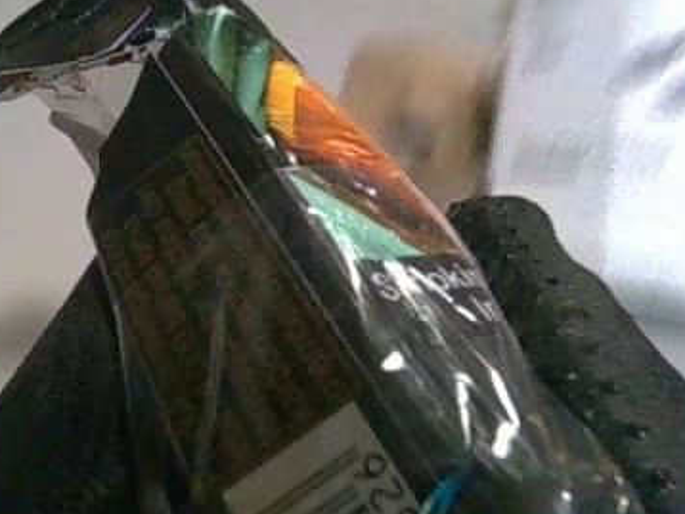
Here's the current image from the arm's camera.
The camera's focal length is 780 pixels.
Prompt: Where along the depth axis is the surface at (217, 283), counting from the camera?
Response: 2.4 in

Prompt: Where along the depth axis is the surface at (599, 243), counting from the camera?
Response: 8.9 in

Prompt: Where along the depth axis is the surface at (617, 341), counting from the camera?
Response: 2.7 in

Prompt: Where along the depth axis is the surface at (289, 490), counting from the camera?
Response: 2.3 in

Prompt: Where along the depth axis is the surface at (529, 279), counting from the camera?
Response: 2.9 in

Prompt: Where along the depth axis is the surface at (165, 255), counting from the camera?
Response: 2.5 in

